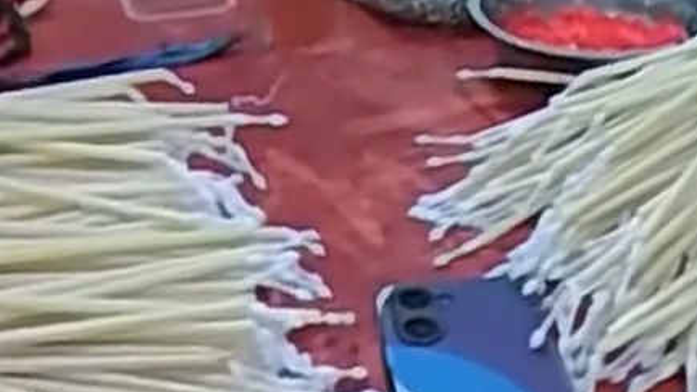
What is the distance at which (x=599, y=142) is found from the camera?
25.64 inches

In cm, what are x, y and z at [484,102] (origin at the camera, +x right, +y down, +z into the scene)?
(8.9, -6.1, 83.2)

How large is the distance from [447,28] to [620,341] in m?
0.43

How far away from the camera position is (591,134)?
2.145ft

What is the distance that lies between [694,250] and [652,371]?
0.207 ft

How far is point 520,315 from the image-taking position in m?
0.61

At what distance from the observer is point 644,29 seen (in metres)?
0.92

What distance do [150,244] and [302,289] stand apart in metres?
0.07

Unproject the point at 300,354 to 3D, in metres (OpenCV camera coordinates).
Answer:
(-0.021, 0.071, 0.590)

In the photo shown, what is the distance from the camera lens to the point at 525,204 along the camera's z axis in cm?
67.1

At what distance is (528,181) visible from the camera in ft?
2.20

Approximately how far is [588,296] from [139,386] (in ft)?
0.64

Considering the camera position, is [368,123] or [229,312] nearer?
[229,312]

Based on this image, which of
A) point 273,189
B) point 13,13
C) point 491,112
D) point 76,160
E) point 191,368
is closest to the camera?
point 191,368

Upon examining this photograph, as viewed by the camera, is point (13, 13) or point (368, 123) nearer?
point (368, 123)

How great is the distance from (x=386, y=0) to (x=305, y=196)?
10.66 inches

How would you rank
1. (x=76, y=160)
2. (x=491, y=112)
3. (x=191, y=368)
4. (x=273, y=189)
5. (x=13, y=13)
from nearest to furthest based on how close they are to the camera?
(x=191, y=368), (x=76, y=160), (x=273, y=189), (x=491, y=112), (x=13, y=13)

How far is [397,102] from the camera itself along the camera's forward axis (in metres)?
0.86

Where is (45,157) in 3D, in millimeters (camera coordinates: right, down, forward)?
(-140, -19, 620)

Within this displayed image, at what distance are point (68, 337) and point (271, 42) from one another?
1.437 ft

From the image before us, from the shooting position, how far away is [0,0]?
948mm

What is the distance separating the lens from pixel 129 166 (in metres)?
0.63

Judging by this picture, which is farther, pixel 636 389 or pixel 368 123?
pixel 368 123
